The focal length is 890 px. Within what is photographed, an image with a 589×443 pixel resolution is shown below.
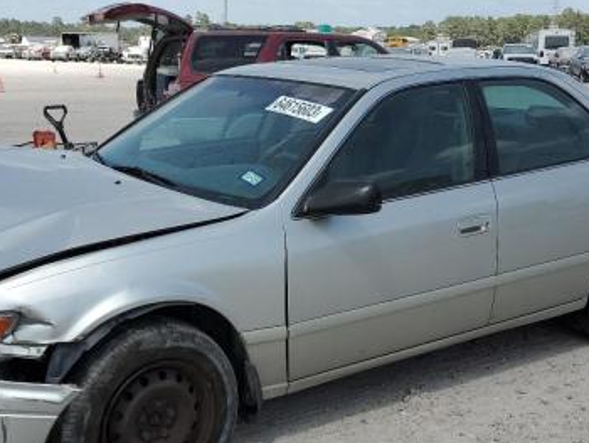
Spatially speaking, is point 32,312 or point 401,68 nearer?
point 32,312

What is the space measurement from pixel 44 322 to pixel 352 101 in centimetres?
175

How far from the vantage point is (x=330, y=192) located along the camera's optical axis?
3614 millimetres

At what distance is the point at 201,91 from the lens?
4747mm

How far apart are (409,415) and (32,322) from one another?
1.93m

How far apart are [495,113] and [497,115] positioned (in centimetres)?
1

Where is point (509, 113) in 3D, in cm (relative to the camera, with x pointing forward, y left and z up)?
(458, -107, 54)

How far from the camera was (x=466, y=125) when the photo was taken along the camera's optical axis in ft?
14.4

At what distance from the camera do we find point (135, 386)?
3228 millimetres

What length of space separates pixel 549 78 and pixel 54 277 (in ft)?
10.0

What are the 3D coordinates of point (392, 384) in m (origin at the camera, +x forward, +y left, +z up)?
(4.53, -0.49, -0.82)

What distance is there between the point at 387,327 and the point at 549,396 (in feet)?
3.37

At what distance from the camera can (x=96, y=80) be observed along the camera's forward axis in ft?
130

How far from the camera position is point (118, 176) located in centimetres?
398

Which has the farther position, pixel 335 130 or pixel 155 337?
pixel 335 130

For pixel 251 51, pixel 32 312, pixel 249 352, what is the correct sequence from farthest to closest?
pixel 251 51
pixel 249 352
pixel 32 312

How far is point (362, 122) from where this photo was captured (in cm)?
397

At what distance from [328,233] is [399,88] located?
0.88m

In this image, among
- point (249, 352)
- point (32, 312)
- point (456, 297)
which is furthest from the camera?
point (456, 297)

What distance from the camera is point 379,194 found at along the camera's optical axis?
365 centimetres

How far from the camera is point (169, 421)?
3.34 metres

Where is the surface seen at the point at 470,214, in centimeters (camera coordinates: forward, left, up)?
(419, -81, 3)

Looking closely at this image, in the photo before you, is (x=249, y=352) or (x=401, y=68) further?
(x=401, y=68)
